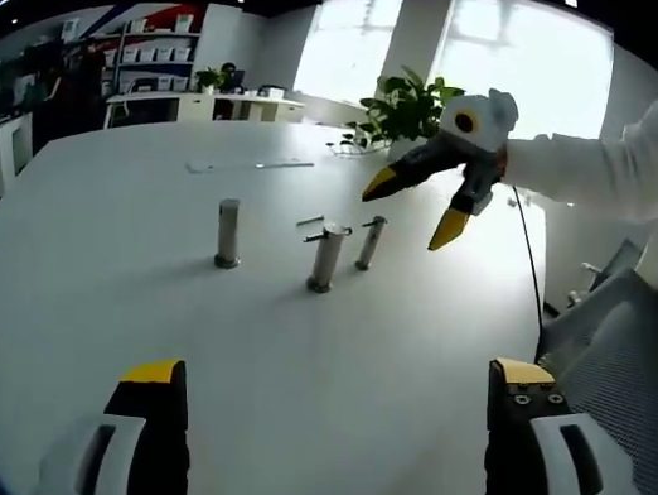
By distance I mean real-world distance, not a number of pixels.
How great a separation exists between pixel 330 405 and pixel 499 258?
1.467ft

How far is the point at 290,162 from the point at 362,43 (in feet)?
10.962

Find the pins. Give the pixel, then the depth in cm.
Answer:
[324,258], 23.7 cm

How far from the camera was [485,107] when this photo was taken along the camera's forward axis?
21.3 centimetres

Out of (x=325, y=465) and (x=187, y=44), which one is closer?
(x=325, y=465)

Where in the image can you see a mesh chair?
(630, 369)

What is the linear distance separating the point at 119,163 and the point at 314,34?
14.181 feet

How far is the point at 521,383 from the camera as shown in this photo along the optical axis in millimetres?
74

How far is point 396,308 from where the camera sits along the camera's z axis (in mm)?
260

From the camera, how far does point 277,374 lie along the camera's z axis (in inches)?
6.69

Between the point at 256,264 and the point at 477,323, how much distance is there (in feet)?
0.834

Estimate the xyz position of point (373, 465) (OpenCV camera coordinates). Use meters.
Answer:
(0.027, 0.136, 0.124)

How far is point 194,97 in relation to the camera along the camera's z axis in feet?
7.199

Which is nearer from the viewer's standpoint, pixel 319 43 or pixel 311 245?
pixel 311 245

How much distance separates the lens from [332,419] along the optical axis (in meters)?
0.150

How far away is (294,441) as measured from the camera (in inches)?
5.15

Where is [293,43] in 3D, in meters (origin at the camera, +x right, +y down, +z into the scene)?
(-0.627, -3.491, 3.584)

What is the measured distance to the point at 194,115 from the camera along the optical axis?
2297mm

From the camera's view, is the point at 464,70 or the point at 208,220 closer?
the point at 208,220
